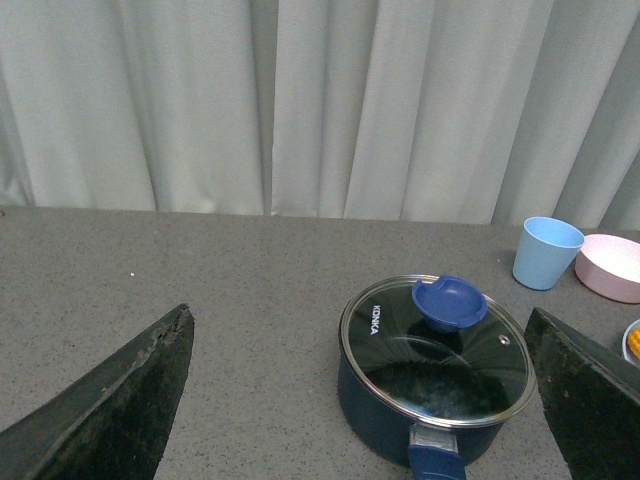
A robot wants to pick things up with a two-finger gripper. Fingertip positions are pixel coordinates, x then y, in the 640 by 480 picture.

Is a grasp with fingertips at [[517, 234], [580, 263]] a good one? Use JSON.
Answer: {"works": true}

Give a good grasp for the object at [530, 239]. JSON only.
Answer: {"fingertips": [[514, 236], [581, 261]]}

